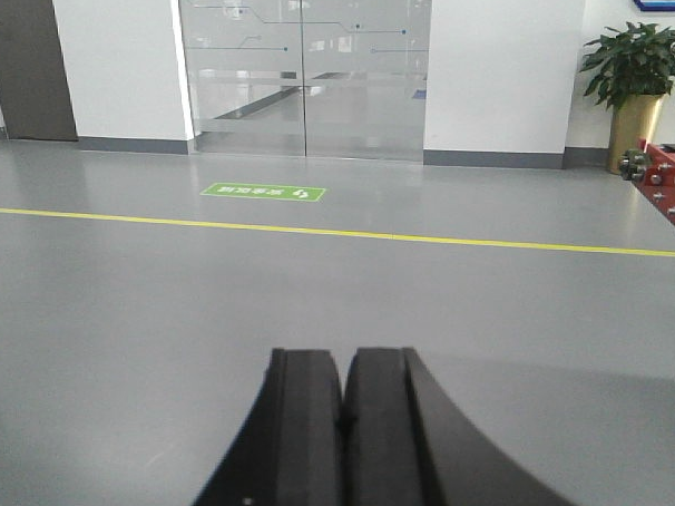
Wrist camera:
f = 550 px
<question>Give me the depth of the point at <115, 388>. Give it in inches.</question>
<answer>About 62.7 inches.</answer>
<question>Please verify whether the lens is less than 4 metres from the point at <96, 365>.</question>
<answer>Yes.</answer>
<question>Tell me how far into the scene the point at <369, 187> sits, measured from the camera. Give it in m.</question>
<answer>About 3.327 metres.</answer>
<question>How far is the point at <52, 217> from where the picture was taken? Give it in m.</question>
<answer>About 2.961 metres.</answer>
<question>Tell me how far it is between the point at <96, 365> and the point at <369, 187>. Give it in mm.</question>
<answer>About 2003 millimetres.</answer>
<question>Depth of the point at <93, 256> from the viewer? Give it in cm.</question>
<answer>About 245.5 centimetres.</answer>
